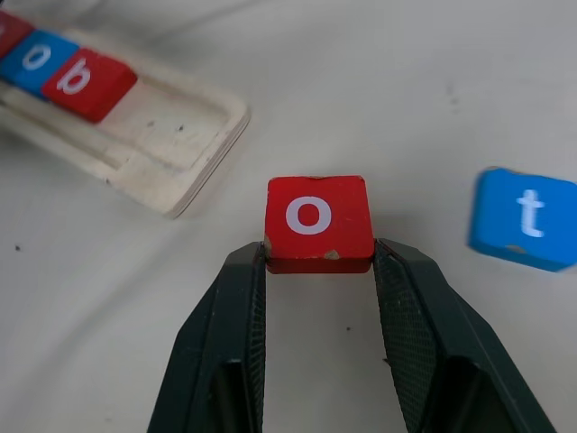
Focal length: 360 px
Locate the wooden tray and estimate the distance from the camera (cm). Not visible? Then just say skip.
x=170, y=143, 15 cm

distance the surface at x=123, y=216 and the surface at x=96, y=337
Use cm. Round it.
The distance is about 5 cm.

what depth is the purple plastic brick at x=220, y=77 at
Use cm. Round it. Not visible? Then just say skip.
skip

